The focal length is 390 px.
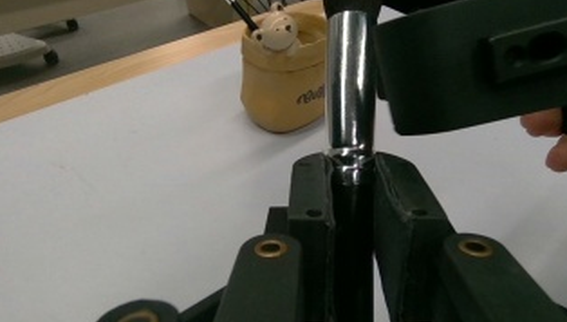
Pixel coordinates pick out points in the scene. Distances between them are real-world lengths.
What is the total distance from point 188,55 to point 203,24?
1.614 m

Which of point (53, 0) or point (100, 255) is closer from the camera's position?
point (100, 255)

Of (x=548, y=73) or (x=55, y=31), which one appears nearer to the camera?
(x=548, y=73)

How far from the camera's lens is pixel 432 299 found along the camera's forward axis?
76mm

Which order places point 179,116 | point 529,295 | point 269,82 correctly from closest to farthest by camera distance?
point 529,295 → point 269,82 → point 179,116

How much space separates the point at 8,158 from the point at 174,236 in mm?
177

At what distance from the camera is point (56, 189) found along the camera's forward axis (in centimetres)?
31.0

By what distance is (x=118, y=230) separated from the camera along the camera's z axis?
10.83 inches

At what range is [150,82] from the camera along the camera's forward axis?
0.421m

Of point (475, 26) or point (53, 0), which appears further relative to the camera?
point (53, 0)

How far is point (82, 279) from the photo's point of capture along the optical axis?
24.9 cm

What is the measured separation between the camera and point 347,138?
0.089m

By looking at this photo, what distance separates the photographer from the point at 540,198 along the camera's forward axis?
10.78 inches

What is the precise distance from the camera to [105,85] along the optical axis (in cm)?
45.7

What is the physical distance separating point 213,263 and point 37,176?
173mm

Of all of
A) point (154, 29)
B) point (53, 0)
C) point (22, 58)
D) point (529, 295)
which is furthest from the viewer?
point (154, 29)

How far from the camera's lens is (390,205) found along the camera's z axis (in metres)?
0.079

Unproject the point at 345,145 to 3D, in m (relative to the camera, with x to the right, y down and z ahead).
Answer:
(0.014, -0.003, 0.089)

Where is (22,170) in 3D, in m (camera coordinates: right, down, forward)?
(-0.208, 0.008, 0.327)

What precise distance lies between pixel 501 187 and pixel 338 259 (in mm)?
249

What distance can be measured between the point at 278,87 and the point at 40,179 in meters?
0.199

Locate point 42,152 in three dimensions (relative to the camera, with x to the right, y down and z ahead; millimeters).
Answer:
(-202, -7, 342)
